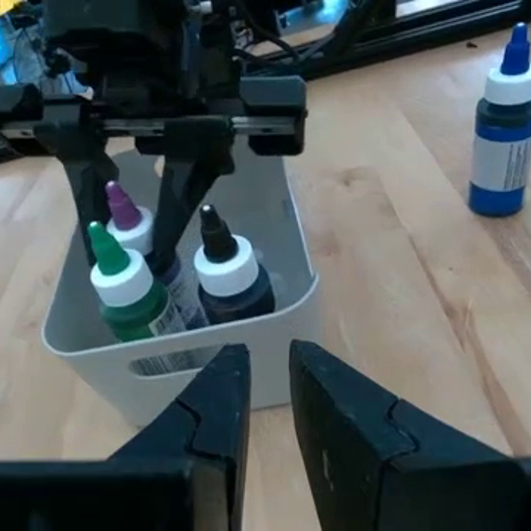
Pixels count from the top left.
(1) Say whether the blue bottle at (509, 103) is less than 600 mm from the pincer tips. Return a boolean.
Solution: true
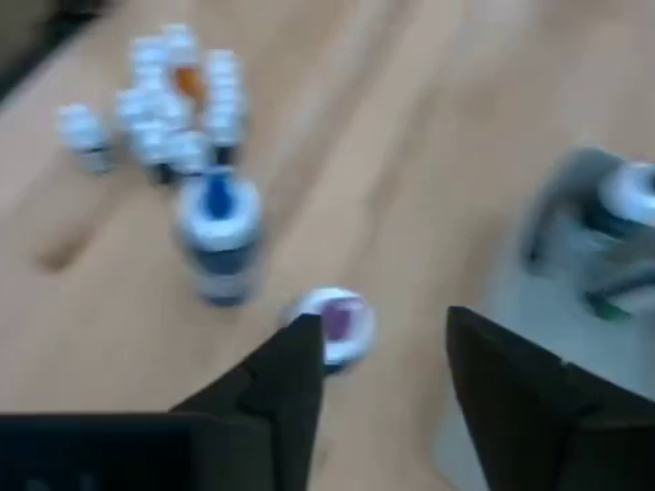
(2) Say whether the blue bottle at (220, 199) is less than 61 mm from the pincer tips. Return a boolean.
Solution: false
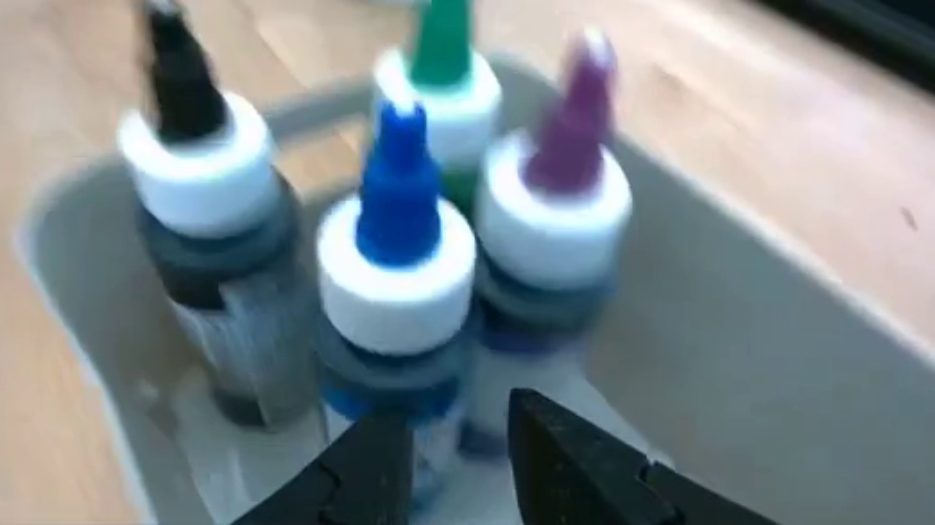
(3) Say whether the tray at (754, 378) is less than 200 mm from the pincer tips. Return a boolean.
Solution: true
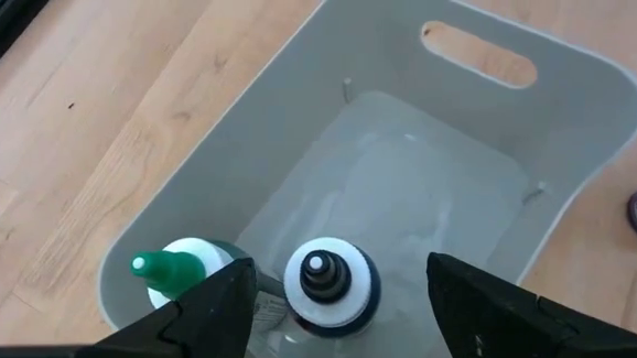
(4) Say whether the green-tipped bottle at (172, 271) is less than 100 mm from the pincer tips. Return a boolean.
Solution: true
